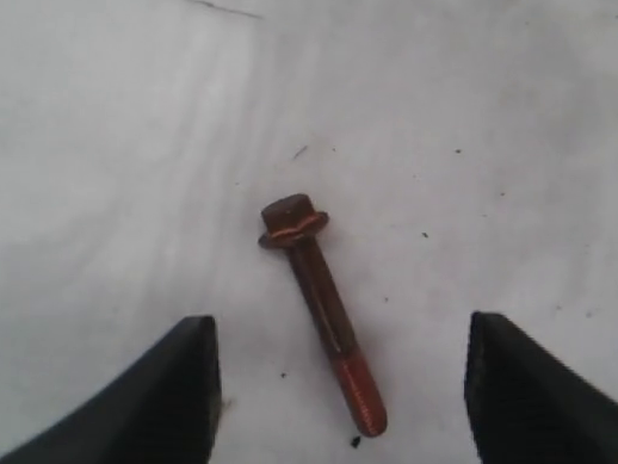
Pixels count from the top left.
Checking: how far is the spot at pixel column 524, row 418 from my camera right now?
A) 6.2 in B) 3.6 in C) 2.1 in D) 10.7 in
B
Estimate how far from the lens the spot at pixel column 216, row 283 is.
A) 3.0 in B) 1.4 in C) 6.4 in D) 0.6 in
C
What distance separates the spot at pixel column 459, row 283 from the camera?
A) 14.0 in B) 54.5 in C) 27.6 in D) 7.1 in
D
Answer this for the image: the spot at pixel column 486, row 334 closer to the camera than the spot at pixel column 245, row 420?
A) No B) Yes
B
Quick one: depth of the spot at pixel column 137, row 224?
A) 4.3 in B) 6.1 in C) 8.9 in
B
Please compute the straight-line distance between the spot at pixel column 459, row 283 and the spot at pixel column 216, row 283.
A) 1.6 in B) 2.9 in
B
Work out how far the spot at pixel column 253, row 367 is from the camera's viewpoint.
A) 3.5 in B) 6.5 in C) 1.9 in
B
